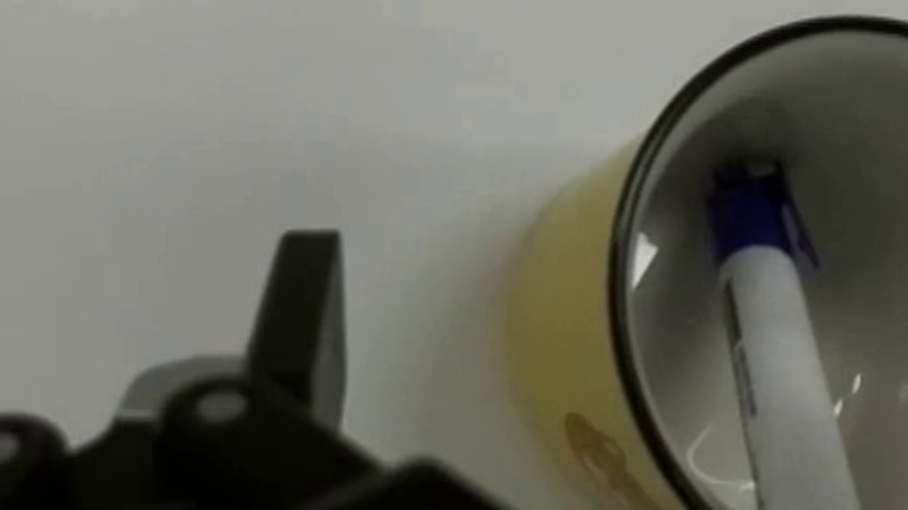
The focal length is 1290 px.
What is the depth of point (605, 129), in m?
0.291
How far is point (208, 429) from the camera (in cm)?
11.2
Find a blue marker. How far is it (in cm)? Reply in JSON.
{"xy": [790, 389], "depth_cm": 20.5}
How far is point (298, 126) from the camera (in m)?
0.277
